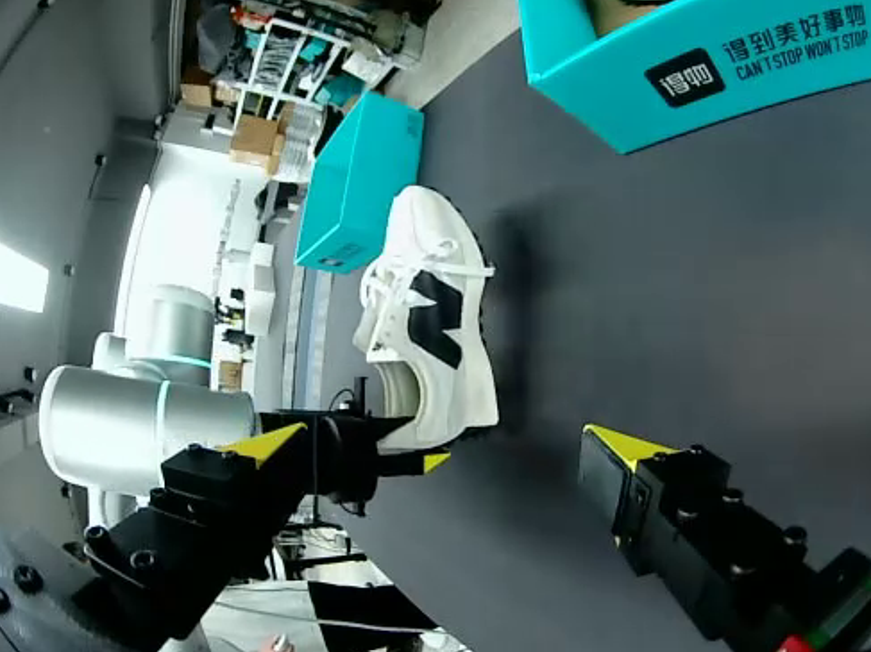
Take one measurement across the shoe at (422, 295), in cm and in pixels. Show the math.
True size ≈ 27.2 cm
Edges: (420, 188), (427, 447)
Size in the image = √((427 − 420)² + (447 − 188)²) = 259 px
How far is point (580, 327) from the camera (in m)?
0.36
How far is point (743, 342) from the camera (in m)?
0.22
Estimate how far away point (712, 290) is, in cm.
24.8
